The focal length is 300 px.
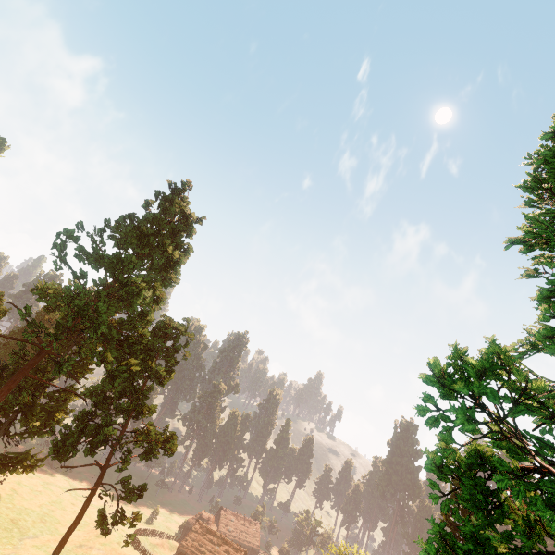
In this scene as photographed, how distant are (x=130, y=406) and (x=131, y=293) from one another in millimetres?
10491

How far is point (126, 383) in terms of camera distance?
28.7 m

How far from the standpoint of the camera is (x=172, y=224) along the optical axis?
3278 centimetres

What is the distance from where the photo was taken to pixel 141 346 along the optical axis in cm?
2879

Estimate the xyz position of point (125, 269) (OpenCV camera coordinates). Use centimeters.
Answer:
(-1396, -73, 2668)

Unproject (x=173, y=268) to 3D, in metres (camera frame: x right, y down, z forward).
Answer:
(-12.07, -1.02, 33.77)

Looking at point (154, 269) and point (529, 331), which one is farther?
point (154, 269)

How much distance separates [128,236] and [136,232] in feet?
5.74

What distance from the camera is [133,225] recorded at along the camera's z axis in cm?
3014

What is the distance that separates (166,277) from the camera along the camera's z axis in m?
34.9

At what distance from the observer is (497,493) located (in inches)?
152

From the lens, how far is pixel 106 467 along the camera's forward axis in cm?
2800

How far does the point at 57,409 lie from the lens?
3508 cm

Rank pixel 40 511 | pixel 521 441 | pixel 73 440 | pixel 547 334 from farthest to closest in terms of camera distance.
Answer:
pixel 40 511
pixel 73 440
pixel 547 334
pixel 521 441

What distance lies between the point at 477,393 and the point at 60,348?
144 ft

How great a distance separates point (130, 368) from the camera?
2672 centimetres

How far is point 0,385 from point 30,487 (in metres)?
47.1

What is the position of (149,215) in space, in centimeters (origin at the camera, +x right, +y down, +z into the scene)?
(-1460, -708, 3318)

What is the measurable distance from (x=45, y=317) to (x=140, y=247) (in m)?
39.2

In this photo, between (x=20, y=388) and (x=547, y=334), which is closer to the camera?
(x=547, y=334)

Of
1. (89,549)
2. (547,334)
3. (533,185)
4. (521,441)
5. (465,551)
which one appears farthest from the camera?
(89,549)

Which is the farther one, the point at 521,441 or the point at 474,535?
the point at 474,535

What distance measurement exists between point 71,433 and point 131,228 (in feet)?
64.1
